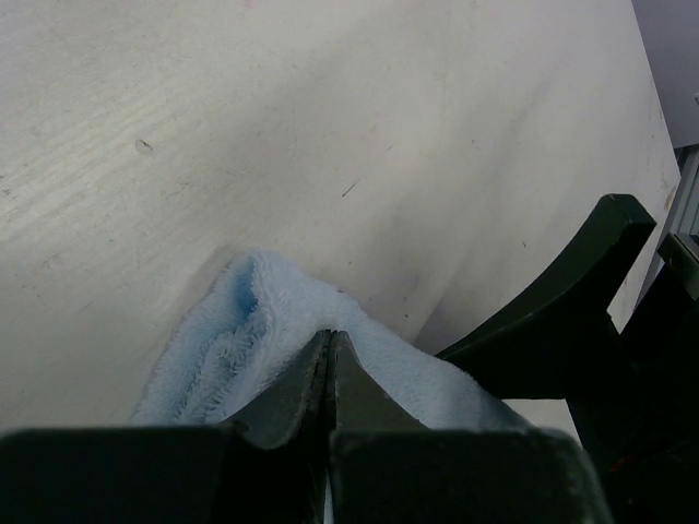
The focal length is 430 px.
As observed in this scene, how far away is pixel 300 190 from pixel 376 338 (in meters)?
0.066

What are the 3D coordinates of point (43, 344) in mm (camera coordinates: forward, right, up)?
(118, -88, -22)

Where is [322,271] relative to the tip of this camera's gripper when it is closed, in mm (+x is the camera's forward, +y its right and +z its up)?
(28, -6, 22)

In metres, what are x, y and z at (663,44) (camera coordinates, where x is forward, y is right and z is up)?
(0.459, 0.334, 0.241)

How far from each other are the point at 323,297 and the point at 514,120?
192mm

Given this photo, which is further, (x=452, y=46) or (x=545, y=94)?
(x=545, y=94)

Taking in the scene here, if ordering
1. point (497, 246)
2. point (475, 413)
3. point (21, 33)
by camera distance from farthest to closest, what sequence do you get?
point (497, 246)
point (475, 413)
point (21, 33)

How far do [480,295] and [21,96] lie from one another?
21.5 centimetres

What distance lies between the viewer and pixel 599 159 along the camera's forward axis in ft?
1.137

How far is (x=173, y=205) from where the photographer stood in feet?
0.460

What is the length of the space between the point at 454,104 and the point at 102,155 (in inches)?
6.94

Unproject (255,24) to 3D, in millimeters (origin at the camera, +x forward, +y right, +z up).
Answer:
(160, -39, 92)

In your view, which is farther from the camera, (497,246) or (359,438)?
(497,246)

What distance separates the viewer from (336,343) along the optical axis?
12.8 cm

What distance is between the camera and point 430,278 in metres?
0.217

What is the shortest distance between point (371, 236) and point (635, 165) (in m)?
0.334

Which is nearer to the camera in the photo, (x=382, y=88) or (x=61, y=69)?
(x=61, y=69)

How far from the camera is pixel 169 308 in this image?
139mm

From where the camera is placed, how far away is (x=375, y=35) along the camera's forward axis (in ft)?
0.648

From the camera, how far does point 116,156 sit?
130 millimetres

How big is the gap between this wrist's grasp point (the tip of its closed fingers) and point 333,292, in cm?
1.8

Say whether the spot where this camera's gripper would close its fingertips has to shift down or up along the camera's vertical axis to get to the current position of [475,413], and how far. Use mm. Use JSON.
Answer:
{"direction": "down", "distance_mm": 35}

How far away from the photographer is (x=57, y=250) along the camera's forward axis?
0.120 metres

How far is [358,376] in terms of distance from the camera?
10.1 cm

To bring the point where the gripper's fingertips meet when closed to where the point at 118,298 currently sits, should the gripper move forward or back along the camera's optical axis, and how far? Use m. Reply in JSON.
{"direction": "back", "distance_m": 0.019}

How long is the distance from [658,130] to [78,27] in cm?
51.1

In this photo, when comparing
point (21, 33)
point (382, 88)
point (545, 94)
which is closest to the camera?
point (21, 33)
